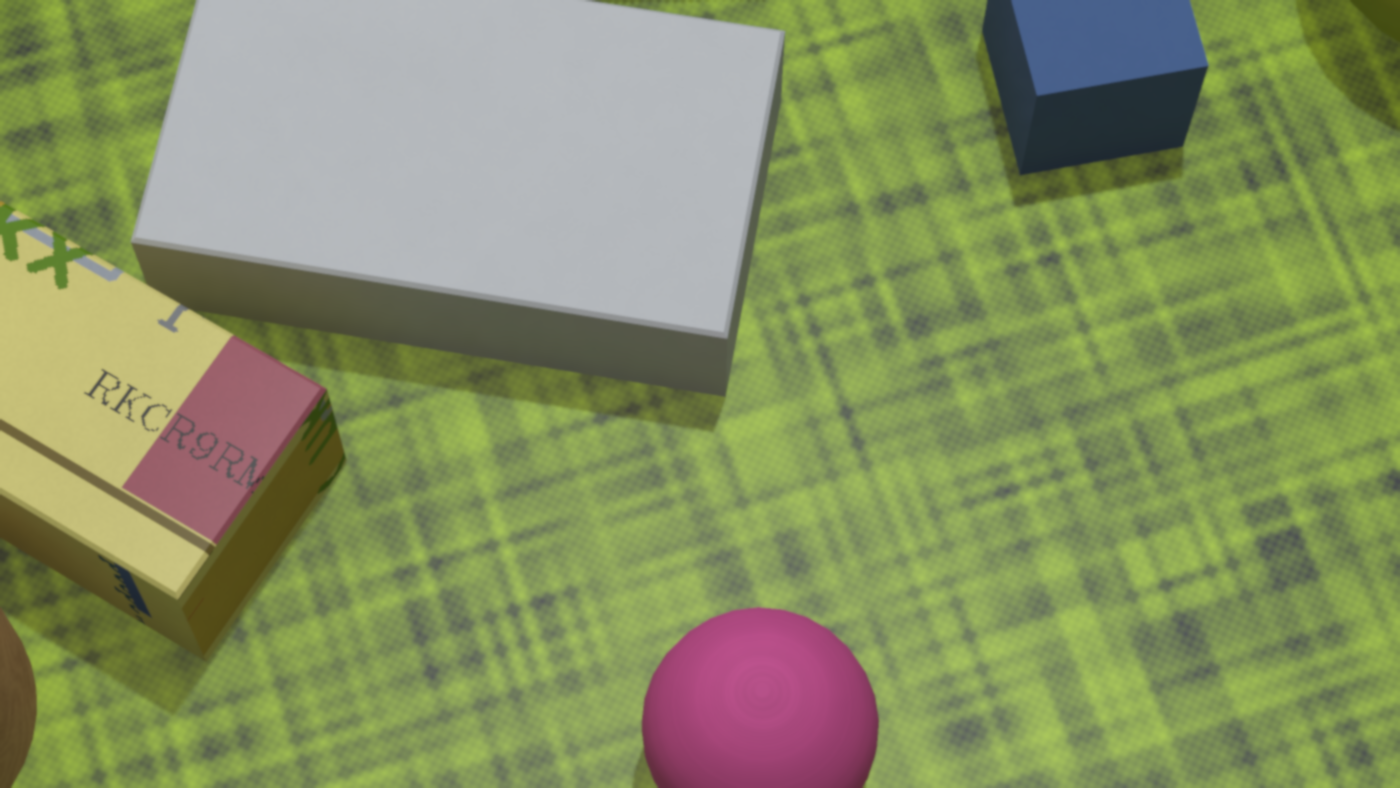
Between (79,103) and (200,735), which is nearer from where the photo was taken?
(200,735)

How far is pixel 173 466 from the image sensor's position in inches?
21.39

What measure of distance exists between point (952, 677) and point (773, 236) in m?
0.093

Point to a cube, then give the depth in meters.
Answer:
(1094,77), 0.577 meters

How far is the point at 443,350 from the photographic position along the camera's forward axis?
59.0cm

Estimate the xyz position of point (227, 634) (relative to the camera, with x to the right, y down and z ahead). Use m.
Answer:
(-0.086, 0.044, 0.569)

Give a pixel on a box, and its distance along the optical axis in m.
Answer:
(470,178), 0.573 m

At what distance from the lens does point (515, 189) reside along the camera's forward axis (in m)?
0.572

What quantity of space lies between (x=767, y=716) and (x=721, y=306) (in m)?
0.081

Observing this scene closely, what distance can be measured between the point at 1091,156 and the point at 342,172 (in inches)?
5.66

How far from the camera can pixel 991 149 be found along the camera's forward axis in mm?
608

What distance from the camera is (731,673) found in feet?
1.721

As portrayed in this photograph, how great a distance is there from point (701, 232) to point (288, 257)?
0.245ft

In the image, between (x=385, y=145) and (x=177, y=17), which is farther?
(x=177, y=17)

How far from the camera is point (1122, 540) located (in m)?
0.577

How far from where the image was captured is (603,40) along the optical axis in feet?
1.917

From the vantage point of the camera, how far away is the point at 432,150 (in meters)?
0.575

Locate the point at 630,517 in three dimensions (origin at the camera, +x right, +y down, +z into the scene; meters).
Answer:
(-0.013, 0.023, 0.578)
